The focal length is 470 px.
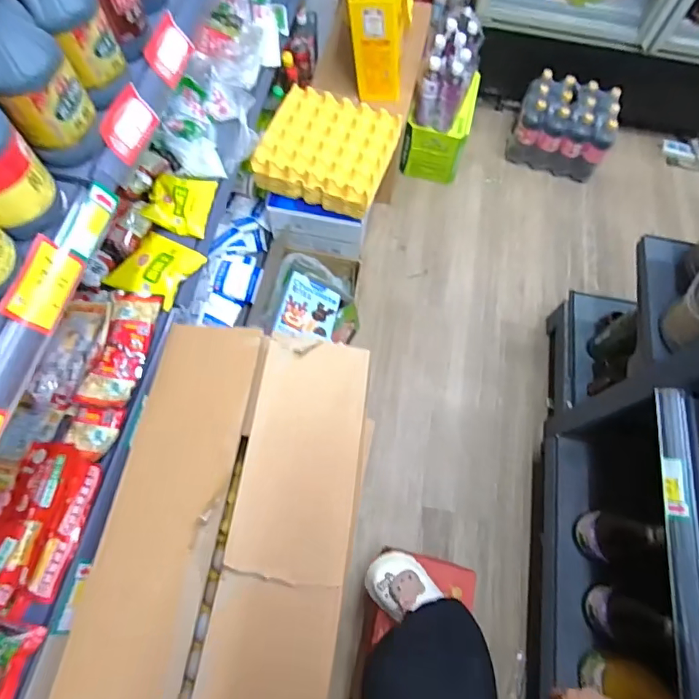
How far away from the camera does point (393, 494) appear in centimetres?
124.6

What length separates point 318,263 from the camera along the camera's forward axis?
123.5 centimetres

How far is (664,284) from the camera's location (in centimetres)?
94.7

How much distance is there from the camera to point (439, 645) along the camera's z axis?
590 millimetres

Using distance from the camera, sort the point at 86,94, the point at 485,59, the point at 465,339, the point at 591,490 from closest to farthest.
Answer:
1. the point at 86,94
2. the point at 591,490
3. the point at 465,339
4. the point at 485,59

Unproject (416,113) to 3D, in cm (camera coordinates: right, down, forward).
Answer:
(20.4, -71.3, 136.2)

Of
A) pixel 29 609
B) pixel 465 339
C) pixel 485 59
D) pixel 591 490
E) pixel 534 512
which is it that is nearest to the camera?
pixel 29 609

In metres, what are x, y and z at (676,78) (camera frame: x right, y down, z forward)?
(1.142, -0.948, 1.541)

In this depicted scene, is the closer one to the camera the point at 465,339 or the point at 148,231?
the point at 148,231

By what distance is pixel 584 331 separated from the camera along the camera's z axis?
49.36 inches

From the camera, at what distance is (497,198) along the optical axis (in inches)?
63.71

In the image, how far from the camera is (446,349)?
1.38 m

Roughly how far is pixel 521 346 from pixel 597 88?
0.94 m

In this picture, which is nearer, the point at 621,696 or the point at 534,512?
the point at 621,696

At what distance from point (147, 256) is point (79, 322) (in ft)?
0.54

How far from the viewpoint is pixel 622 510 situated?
3.139 ft

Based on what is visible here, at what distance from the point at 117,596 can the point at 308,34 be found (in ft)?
4.76

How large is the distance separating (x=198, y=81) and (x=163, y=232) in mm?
339

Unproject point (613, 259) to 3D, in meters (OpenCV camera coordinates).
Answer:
(0.866, -0.299, 1.493)

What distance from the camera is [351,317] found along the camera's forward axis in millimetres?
1102

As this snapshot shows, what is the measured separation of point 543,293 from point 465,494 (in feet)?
2.19

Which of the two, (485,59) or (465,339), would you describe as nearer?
(465,339)

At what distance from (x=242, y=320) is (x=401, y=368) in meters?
0.47
